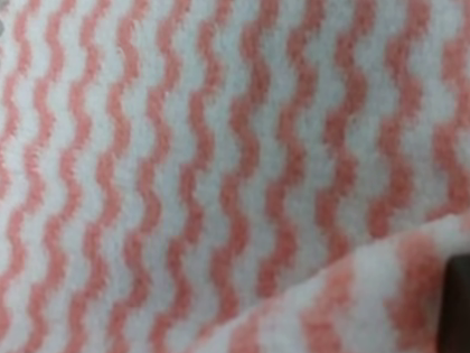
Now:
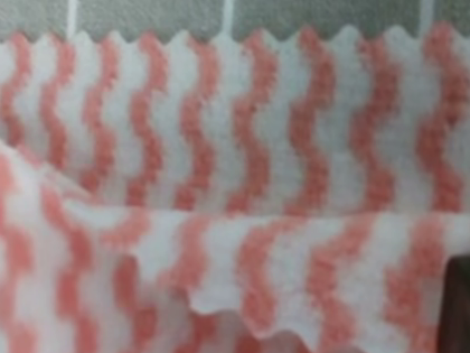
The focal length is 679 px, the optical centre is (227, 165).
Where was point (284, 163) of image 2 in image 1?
out of view
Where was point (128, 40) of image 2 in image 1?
out of view
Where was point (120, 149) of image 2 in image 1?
out of view
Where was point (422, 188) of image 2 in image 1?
out of view
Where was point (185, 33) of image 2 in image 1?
out of view
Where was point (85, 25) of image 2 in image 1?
out of view
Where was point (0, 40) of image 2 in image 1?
out of view
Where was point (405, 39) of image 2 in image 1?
out of view
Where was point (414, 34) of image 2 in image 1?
out of view
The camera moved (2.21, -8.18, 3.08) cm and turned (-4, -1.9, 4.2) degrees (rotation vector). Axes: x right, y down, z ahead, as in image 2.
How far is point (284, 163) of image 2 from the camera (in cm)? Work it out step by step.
Match in image 1: out of view, so can't triangulate
Depth ≈ 15.5 cm
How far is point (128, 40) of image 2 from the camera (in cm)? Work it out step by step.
Match in image 1: out of view, so can't triangulate
Depth ≈ 17.6 cm
